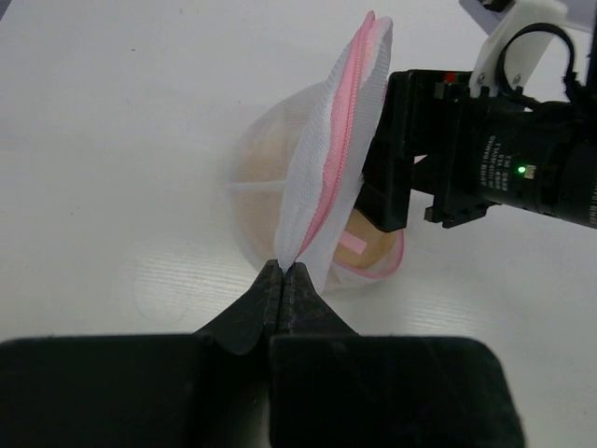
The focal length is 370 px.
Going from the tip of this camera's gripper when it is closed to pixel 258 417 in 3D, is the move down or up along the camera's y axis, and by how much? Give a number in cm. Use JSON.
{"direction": "down", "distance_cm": 1.7}

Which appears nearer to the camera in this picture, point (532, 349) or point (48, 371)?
point (48, 371)

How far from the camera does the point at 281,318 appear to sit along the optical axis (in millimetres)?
88

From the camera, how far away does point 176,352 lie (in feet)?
0.108

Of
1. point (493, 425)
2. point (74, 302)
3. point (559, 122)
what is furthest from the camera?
point (74, 302)

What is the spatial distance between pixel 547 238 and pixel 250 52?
0.402 meters

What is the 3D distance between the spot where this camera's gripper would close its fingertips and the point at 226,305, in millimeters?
213

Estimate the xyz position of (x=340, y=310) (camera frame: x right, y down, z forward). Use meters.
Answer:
(0.039, 0.079, 0.356)

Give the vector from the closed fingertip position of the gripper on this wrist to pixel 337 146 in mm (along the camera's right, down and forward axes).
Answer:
(19, -46, -19)

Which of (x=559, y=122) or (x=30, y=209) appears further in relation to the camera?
(x=30, y=209)

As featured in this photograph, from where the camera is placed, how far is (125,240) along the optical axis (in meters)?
0.350

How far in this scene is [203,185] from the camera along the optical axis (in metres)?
0.375

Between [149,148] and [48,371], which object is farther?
[149,148]

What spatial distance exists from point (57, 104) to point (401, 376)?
0.462m

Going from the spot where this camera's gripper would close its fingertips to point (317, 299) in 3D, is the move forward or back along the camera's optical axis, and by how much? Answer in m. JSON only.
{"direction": "back", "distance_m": 0.049}

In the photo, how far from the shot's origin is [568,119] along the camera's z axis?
180 millimetres

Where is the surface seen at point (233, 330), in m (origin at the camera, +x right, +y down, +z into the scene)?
(-0.015, 0.022, 0.079)

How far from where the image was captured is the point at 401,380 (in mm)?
31

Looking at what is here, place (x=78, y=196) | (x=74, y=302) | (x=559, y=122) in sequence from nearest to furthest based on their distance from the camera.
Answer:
(x=559, y=122) < (x=74, y=302) < (x=78, y=196)

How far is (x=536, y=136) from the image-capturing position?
0.617ft

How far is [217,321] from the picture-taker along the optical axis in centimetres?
8.6

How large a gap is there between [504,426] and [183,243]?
353 millimetres

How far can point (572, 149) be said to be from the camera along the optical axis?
17.5cm

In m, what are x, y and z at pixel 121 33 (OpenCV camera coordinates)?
(-0.206, -0.225, 0.414)

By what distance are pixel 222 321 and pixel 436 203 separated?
0.597ft

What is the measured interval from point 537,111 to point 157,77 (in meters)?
0.371

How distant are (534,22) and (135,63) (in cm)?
38.3
